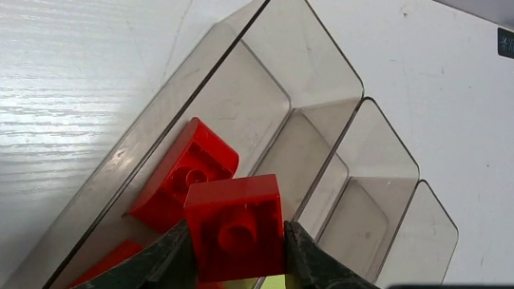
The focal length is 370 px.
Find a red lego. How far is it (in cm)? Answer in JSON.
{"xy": [198, 158], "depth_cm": 19.5}
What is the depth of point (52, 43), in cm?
17.2
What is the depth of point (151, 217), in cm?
18.6
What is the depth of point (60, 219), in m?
0.177
